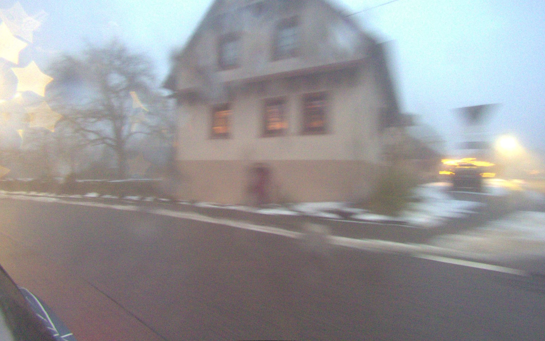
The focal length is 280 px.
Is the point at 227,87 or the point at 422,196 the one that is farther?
the point at 422,196

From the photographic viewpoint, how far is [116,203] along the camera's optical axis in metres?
13.0

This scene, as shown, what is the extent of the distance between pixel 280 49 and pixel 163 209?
377 inches

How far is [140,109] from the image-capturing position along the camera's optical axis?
22.0 metres

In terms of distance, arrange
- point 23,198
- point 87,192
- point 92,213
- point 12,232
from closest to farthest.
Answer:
point 12,232
point 92,213
point 23,198
point 87,192

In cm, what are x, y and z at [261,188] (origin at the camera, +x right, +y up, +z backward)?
(-29, -74, -1124)

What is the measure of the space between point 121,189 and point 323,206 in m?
11.3

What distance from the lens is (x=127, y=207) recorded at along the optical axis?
10861 mm

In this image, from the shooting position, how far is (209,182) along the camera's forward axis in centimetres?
1198

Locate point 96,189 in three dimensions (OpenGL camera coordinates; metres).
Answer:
(-9.95, -1.14, -16.35)

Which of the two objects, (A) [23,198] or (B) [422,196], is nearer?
(B) [422,196]

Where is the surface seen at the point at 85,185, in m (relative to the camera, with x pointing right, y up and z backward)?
(-10.91, -0.94, -16.90)

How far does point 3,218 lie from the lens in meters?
9.53

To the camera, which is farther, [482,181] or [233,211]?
[482,181]

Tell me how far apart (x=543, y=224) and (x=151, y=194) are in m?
13.7

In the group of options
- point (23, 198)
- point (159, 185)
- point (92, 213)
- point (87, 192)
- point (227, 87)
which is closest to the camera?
point (227, 87)

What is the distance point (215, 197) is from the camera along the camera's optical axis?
1182cm

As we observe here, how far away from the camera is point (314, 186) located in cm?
984

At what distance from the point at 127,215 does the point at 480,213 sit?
10.6 m

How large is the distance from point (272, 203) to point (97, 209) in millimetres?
7031

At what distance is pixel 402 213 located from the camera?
22.9ft

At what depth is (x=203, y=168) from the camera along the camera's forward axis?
480 inches

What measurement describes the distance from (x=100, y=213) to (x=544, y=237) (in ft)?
39.1
